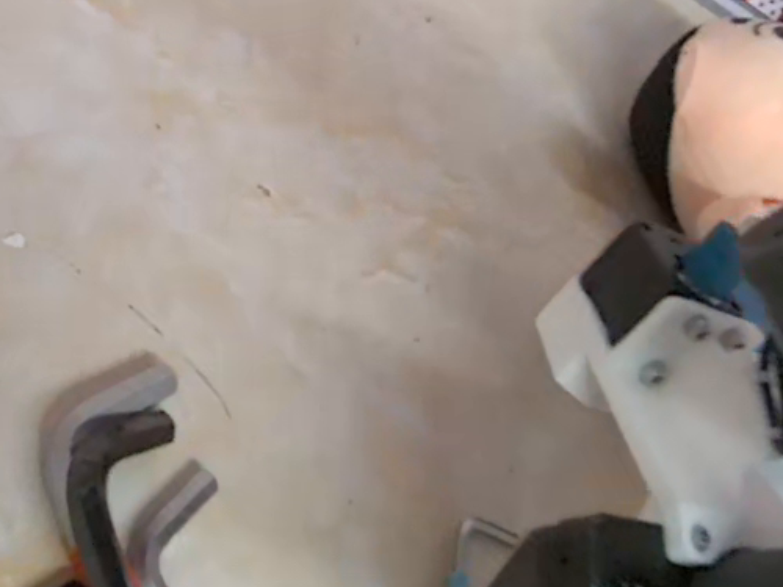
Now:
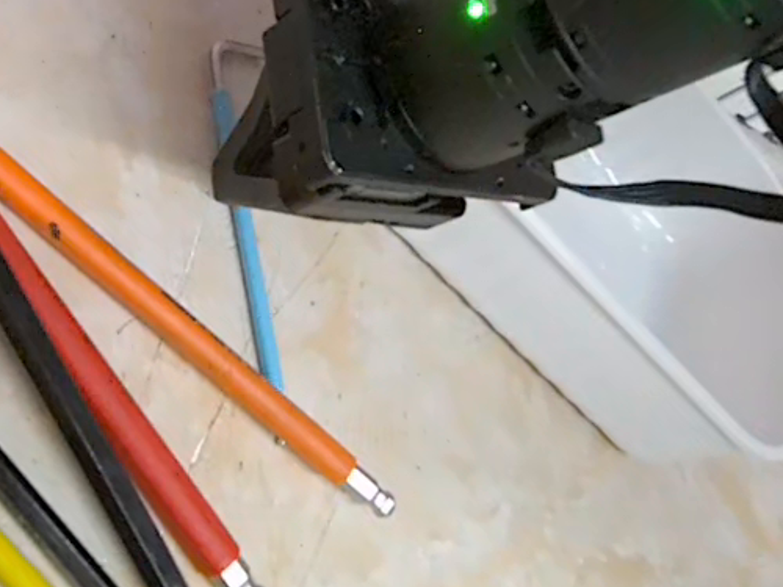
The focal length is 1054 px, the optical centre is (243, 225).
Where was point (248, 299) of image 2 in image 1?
out of view
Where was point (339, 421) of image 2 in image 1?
out of view
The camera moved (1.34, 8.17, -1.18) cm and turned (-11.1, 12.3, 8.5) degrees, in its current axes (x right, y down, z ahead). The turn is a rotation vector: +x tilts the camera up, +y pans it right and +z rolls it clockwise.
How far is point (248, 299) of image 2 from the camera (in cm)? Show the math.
In image 1: out of view, so can't triangulate
Estimated depth: about 37.7 cm
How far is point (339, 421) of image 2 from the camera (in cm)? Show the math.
In image 1: out of view, so can't triangulate
Estimated depth: about 38.4 cm
